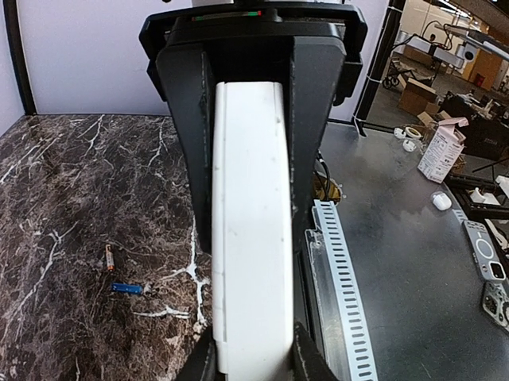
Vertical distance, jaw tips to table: 0.227 metres
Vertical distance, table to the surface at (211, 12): 0.315 metres
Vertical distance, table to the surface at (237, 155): 0.278 metres
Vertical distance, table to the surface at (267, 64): 0.297 metres
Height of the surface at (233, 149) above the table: 0.279 metres
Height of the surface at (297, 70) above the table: 0.302 metres
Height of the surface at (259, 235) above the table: 0.265 metres
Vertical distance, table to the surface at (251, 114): 0.287 metres
